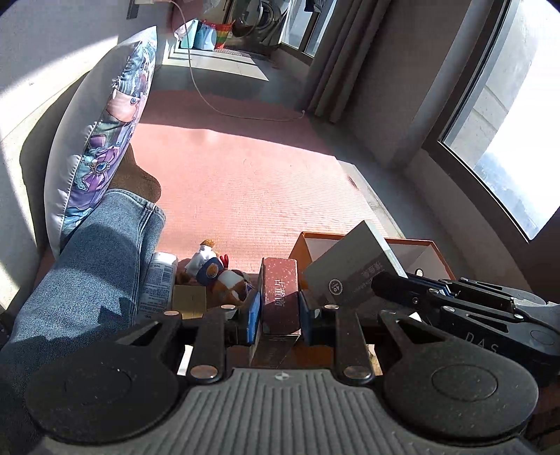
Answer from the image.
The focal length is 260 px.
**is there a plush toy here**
yes

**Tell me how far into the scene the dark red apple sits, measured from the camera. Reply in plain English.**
I can't spot any dark red apple.

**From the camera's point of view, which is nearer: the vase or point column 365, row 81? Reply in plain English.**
I can't spot any vase.

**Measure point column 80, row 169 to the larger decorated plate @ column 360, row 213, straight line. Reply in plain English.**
I don't see a larger decorated plate.

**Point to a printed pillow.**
column 105, row 140

